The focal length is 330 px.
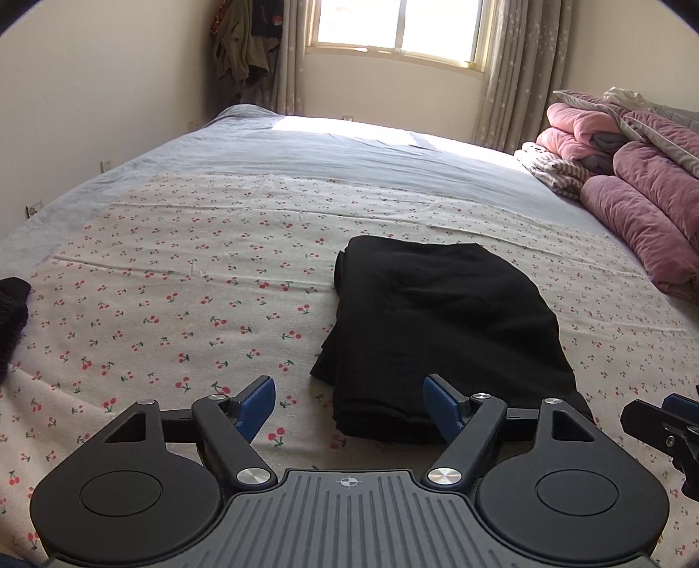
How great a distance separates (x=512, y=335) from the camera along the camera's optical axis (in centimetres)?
29.7

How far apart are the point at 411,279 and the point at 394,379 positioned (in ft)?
0.47

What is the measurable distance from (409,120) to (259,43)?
1267mm

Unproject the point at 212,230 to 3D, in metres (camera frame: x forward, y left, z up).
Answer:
(0.448, 0.206, 0.107)

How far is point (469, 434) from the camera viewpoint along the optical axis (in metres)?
0.07

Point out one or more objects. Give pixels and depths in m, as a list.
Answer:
- folded pants (441, 328): 0.292 m

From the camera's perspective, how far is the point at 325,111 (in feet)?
7.16

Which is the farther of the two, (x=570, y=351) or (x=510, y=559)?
(x=570, y=351)

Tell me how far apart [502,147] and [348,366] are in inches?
97.73

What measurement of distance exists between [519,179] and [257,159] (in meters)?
0.85

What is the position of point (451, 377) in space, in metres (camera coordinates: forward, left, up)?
(0.238, -0.077, -0.059)

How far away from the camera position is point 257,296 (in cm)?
34.6

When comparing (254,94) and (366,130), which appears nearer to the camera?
(366,130)

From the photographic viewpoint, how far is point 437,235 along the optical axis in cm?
51.2

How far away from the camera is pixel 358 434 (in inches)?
8.58

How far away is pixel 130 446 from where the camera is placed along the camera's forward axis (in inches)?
2.44

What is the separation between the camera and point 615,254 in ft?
1.93

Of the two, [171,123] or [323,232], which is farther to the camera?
[171,123]
